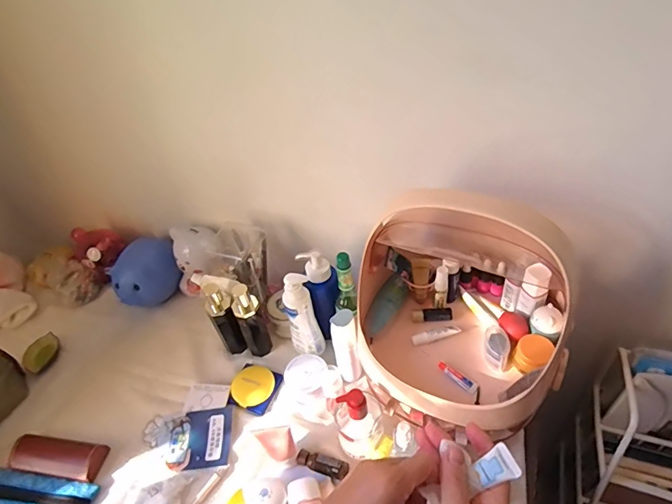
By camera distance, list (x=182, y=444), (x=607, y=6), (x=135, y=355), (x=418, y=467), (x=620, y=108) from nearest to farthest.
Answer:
1. (x=418, y=467)
2. (x=607, y=6)
3. (x=620, y=108)
4. (x=182, y=444)
5. (x=135, y=355)

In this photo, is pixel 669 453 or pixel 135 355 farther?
pixel 135 355

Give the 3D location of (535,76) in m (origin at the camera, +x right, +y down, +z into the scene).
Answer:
(0.273, -0.241, 0.603)

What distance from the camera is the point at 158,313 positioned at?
3.145 feet

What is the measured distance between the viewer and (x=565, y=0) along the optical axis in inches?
21.47

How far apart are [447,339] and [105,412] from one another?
0.639 m

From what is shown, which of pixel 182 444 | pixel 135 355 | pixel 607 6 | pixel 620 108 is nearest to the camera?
pixel 607 6

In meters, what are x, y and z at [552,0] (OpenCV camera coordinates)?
(0.269, -0.313, 0.548)

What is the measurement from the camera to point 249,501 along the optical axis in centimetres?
65.9

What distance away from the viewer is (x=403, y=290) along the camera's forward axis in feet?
2.462

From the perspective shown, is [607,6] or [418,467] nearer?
[418,467]

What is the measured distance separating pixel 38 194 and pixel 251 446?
0.893m

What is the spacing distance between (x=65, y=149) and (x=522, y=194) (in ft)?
3.372

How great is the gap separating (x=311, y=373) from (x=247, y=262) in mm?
231

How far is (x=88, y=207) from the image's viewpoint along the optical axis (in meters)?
1.254

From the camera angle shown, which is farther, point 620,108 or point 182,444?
point 182,444

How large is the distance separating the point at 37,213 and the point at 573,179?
1287 mm

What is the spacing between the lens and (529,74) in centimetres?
60.5

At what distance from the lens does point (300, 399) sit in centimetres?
77.7

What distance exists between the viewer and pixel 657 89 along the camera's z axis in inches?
22.25

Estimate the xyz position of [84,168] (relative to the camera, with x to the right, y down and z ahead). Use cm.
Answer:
(-65.3, -21.8, 114.5)

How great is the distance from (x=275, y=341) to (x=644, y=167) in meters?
0.687

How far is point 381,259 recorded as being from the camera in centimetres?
68.6
